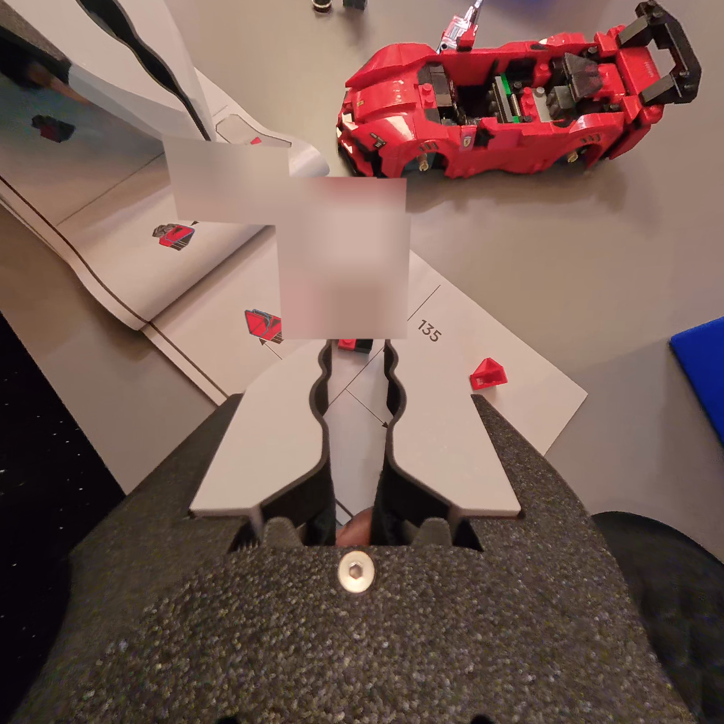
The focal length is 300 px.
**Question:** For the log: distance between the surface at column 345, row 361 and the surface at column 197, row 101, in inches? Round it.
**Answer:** 6

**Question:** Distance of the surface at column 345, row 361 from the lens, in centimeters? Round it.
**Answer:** 15

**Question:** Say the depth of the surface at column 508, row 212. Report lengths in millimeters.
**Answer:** 178

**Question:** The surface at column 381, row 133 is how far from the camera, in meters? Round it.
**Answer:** 0.16

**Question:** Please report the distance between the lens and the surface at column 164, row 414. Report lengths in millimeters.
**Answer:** 142

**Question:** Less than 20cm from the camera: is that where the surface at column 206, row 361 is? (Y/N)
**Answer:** Y.

